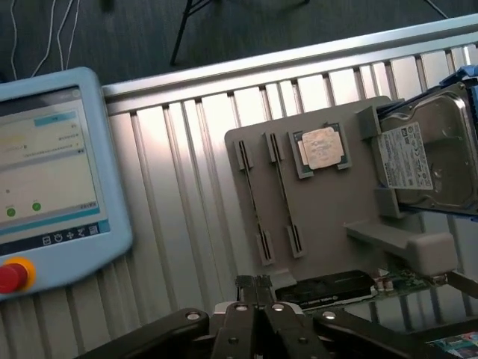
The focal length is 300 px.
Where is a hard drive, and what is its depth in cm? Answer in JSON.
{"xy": [423, 152], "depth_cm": 25.9}
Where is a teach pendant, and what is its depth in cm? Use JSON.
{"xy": [51, 171], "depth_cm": 31.7}
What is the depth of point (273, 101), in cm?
35.7
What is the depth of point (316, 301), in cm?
27.8
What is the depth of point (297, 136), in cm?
33.9
